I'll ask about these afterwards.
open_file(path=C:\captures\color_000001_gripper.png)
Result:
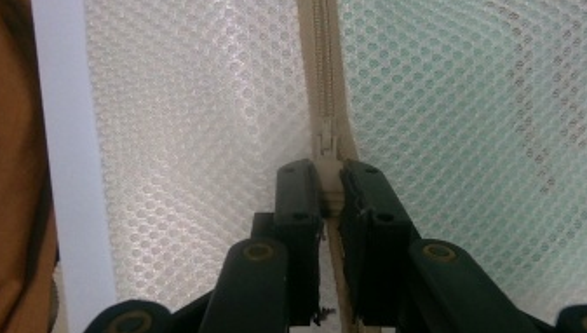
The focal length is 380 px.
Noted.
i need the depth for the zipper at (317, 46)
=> 117 mm
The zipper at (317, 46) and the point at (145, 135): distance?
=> 68 mm
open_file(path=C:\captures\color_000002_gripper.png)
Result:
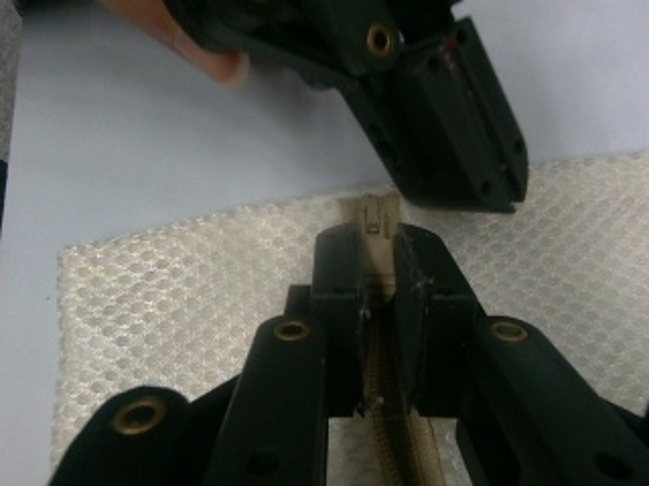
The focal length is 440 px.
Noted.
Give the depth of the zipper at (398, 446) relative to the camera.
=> 83 mm
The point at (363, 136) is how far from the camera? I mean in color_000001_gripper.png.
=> 124 mm
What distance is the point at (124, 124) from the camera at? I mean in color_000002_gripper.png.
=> 134 mm
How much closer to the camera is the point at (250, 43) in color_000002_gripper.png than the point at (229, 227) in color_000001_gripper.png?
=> 54 mm
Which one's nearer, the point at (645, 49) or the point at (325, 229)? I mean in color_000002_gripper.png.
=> the point at (325, 229)
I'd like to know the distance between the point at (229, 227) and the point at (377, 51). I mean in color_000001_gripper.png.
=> 81 mm
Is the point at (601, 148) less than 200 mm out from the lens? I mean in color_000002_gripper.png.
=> yes
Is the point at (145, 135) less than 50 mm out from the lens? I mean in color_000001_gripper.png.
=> no
